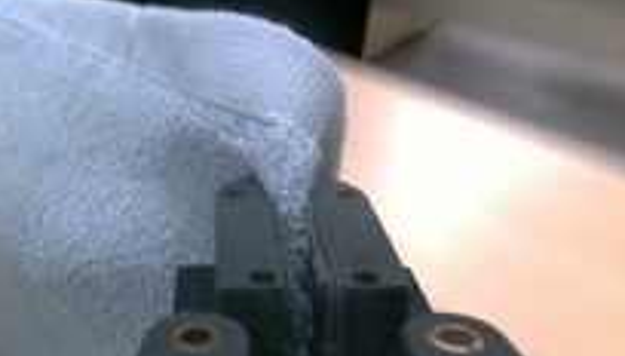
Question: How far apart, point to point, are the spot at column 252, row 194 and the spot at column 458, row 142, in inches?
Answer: 19 inches.

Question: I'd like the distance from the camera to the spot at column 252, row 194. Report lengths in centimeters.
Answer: 10 centimeters.

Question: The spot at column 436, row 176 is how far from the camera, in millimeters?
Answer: 537 millimeters.

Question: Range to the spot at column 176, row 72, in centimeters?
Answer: 14 centimeters.

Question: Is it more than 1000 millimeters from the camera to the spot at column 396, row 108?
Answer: No.

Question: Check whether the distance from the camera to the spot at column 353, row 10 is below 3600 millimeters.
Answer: Yes.

